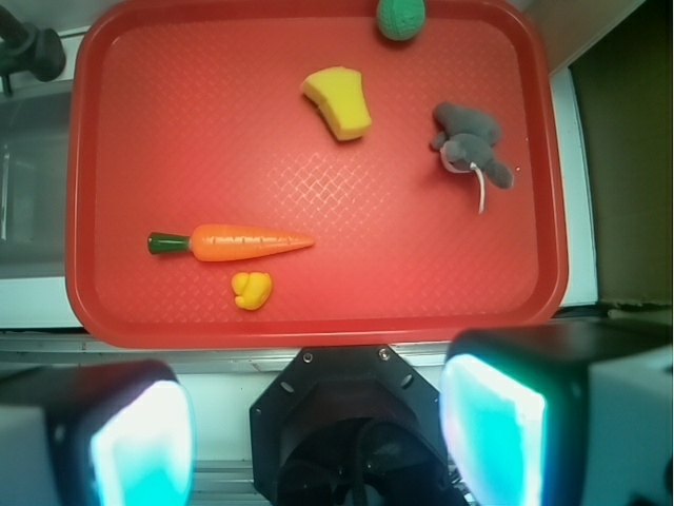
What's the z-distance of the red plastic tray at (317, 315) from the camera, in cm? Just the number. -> 29.1
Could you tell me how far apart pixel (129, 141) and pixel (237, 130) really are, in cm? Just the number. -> 9.8
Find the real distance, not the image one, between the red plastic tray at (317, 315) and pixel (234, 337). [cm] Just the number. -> 7.0
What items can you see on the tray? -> A carrot, a grey plush toy, a green ball, a yellow sponge-like piece and a small yellow figure.
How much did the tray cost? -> Can't tell from the photo.
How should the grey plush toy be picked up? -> Gently, by its soft body.
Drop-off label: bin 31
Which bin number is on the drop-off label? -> The drop-off label says bin 31.
